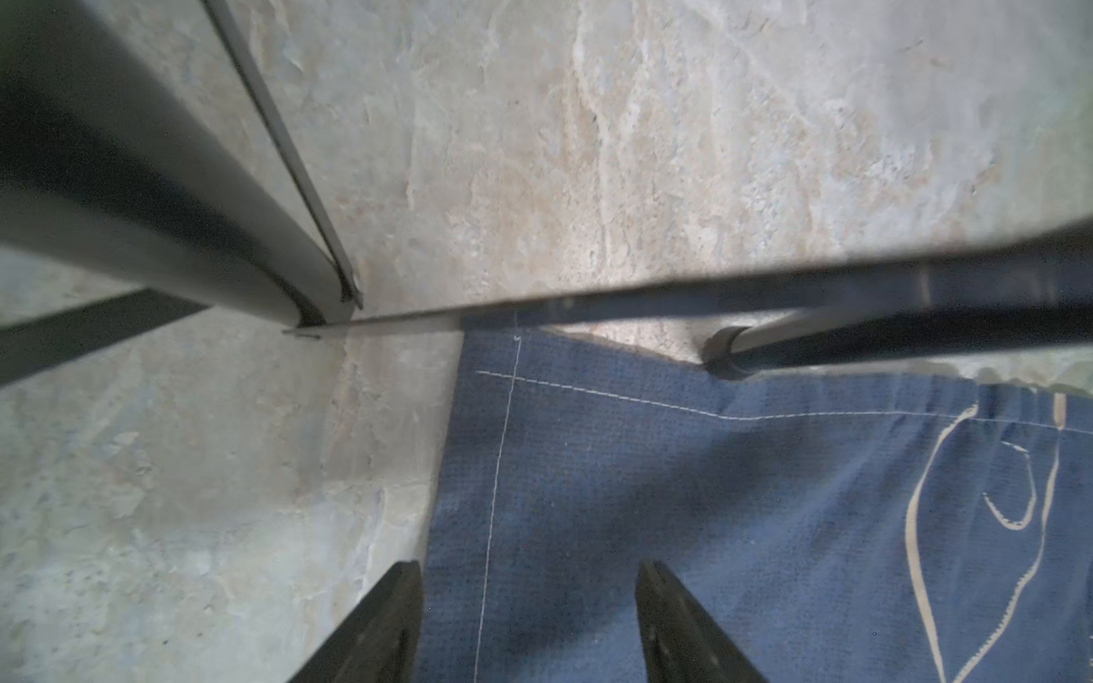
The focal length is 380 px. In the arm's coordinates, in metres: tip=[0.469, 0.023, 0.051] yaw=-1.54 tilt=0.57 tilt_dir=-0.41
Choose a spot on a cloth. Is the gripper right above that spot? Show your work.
Cloth: at (867, 515)
Spot straight below the gripper: (509, 514)
Offset right in the image ≈ 0.160 m
Offset up in the image ≈ -0.015 m
Image right, in the arm's axes = (cos(yaw), sin(yaw)) = (cos(-1.54), sin(-1.54)) = (0.031, -1.000)
Image up, in the arm's axes = (-sin(yaw), cos(yaw)) = (1.000, 0.031)
Move = offset right × image right + offset up × image up = 0.160 × (0.031, -1.000) + (-0.015) × (1.000, 0.031) = (-0.010, -0.160) m
New position = tip + move = (0.469, 0.023) + (-0.010, -0.160) = (0.459, -0.137) m
Distance to move = √((-0.010)² + (-0.160)²) = 0.160 m
Lined up (within 0.02 m)? 0.160 ≥ 0.02, so no
